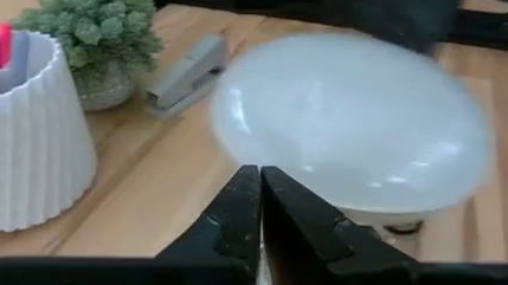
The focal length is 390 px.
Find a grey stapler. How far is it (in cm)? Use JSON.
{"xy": [182, 85], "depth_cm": 41.2}
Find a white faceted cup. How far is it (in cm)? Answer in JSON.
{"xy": [4, 148], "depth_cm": 25.3}
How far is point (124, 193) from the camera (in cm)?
32.8
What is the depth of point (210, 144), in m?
0.371
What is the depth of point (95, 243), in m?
0.290
